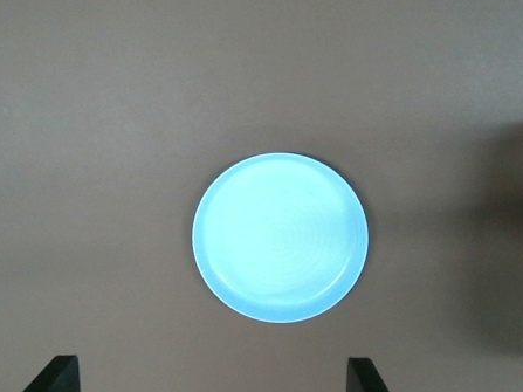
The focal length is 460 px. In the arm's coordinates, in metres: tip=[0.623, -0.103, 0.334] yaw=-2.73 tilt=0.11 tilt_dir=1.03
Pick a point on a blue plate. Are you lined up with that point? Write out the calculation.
Blue plate: pixel (282, 237)
Where the gripper would land: (259, 221)
Error right in the image ≈ 0.024 m
Error up in the image ≈ -0.017 m
Image right, in the arm's axes = (cos(yaw), sin(yaw)) = (cos(-2.73), sin(-2.73)) = (-0.916, -0.400)
Image up, in the arm's axes = (-sin(yaw), cos(yaw)) = (0.400, -0.916)
Move = error right × image right + error up × image up = 0.024 × (-0.916, -0.400) + (-0.017) × (0.400, -0.916) = (-0.029, 0.006) m
Goal = tip + move = (0.623, -0.103) + (-0.029, 0.006) = (0.594, -0.097) m
Length of the move = √((-0.029)² + 0.006²) = 0.030 m
Lined up (within 0.02 m)? 0.030 ≥ 0.02, so no
